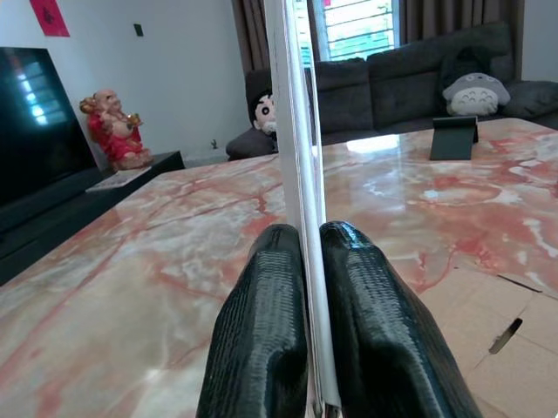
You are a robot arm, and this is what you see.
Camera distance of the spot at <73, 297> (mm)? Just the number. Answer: 416
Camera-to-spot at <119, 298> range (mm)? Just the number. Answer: 391
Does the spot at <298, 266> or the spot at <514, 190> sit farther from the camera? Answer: spot at <514, 190>
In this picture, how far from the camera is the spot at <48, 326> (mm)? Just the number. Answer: 367
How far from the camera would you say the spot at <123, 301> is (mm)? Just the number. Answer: 383
